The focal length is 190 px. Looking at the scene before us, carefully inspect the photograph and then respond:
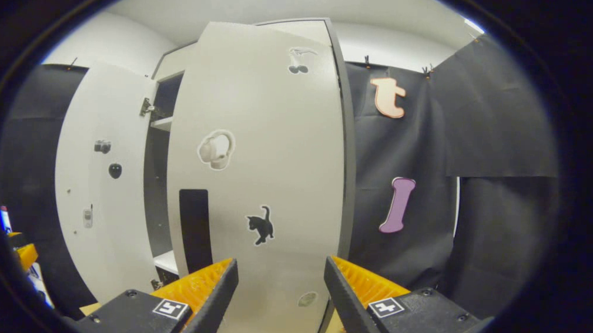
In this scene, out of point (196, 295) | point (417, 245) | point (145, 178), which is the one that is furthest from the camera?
point (417, 245)

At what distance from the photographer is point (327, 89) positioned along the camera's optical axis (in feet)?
0.960

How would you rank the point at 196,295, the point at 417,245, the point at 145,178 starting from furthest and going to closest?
the point at 417,245
the point at 145,178
the point at 196,295

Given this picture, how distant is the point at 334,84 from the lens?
0.969 feet

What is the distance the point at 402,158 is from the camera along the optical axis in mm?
832

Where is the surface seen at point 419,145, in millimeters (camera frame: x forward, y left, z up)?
(818, -634, 139)

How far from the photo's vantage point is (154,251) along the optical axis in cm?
35.9

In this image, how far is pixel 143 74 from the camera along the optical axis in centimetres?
34.1

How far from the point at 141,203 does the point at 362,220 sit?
34.94 inches

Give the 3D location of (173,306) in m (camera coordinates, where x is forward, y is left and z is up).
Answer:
(0.050, 0.057, -0.074)

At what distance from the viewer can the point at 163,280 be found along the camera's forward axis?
1.147ft

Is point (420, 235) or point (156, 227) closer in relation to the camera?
point (156, 227)

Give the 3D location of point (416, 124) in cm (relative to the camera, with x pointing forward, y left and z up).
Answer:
(82.9, -63.5, 26.7)

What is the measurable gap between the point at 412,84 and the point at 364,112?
410 mm

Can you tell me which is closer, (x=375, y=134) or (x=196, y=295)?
(x=196, y=295)

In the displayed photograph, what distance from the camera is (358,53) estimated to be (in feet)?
3.053

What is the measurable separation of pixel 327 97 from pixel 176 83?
44.0 cm

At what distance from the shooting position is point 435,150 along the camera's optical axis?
0.796 metres

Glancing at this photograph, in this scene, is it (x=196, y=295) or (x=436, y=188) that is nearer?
(x=196, y=295)

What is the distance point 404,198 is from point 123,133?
1105 millimetres

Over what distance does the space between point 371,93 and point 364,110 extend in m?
0.138

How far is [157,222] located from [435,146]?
1.236 metres

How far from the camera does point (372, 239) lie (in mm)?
819
